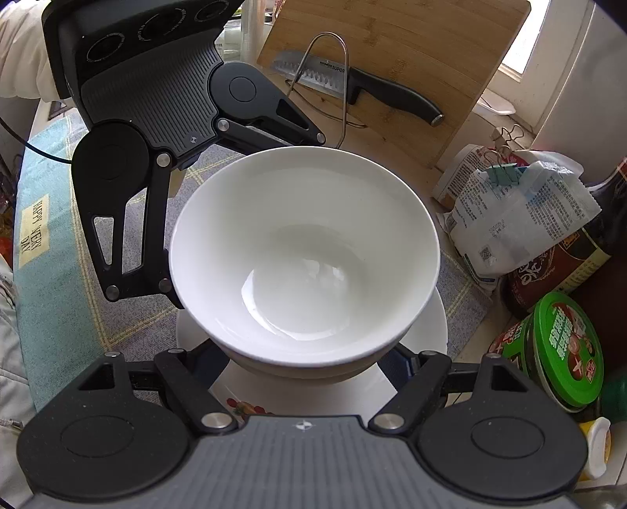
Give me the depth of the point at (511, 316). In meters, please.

approx. 0.247 metres

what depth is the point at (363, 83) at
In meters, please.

approx. 0.279 metres

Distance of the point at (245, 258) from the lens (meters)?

approx. 0.141 metres

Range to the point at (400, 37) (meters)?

approx. 0.242 metres

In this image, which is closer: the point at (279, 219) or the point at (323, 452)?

the point at (323, 452)

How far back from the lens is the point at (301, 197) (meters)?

approx. 0.145 metres

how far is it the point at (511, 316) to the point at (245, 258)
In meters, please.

approx. 0.274 metres

